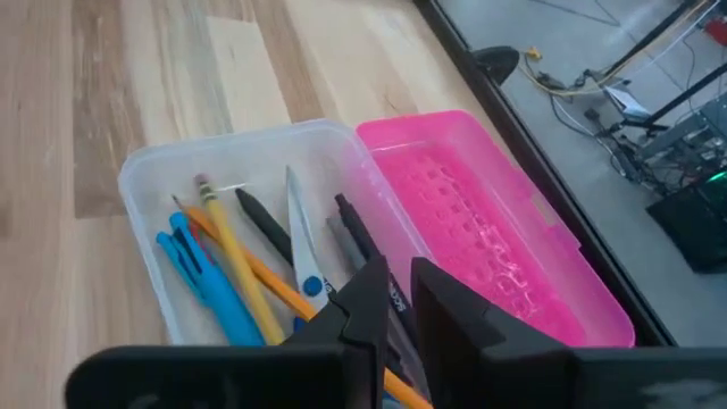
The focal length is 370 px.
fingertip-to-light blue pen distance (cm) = 11.5
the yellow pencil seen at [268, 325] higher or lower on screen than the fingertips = lower
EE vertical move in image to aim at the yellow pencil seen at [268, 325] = down
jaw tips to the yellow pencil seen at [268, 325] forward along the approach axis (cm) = 4.1
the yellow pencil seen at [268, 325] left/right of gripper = left
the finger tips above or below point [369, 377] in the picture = above
